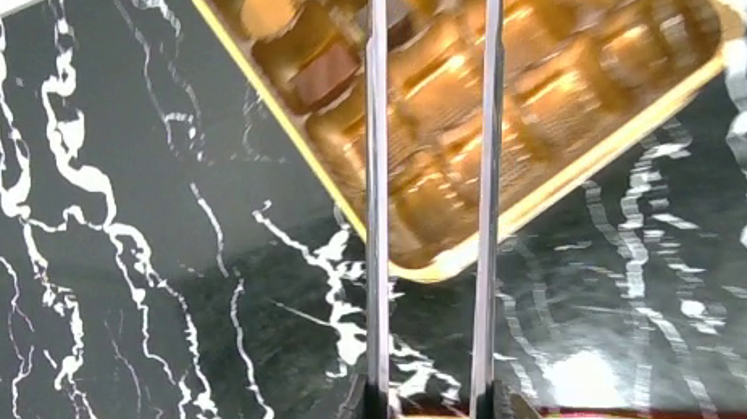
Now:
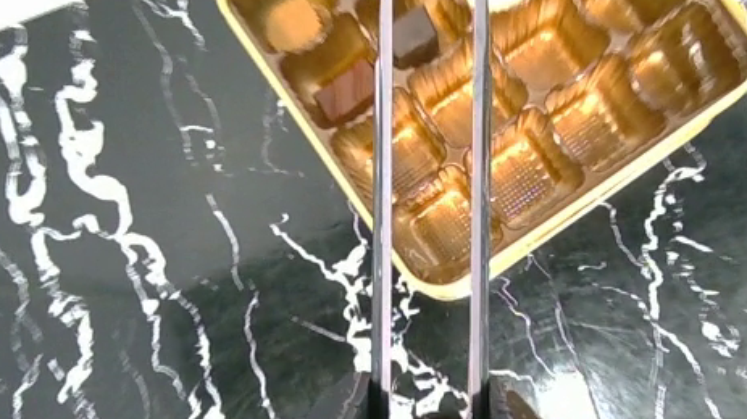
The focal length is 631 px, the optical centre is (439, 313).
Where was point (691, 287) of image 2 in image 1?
[670, 265]
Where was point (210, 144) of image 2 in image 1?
[191, 133]
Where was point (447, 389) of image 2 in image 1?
[431, 371]
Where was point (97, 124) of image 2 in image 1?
[80, 116]
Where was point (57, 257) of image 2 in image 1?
[45, 248]
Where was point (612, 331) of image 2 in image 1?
[593, 310]
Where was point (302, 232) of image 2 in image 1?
[284, 219]
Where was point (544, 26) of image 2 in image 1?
[518, 4]
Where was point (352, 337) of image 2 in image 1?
[336, 321]
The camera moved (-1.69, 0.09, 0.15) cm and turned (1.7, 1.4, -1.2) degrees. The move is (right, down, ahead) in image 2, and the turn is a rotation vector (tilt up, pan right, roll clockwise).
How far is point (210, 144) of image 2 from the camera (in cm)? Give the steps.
In image 1: (191, 133)
Lens distortion: small
Corrected for the turn = (191, 133) rotated by (-1.7, -1.4, 1.2) degrees = (179, 146)
Shift in x = 179 − 210 = -31 px
Pixels from centre = 179 − 439 = -260 px
Depth = (focal length × move right − pixels from centre × move ahead) ÷ shift = (631 × (-1.69) − (-260) × 0.15) ÷ (-31) = (-1066.39 − (-39)) ÷ (-31) = -1027.39 ÷ (-31) = 33.1 cm
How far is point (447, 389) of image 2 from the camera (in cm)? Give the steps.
In image 1: (431, 371)
Lens distortion: small
Corrected for the turn = (431, 371) rotated by (-1.7, -1.4, 1.2) degrees = (414, 390)
Shift in x = 414 − 447 = -33 px
Pixels from centre = 414 − 439 = -25 px
Depth = (focal length × move right − pixels from centre × move ahead) ÷ shift = (631 × (-1.69) − (-25) × 0.15) ÷ (-33) = (-1066.39 − (-3.75)) ÷ (-33) = -1062.64 ÷ (-33) = 32.2 cm
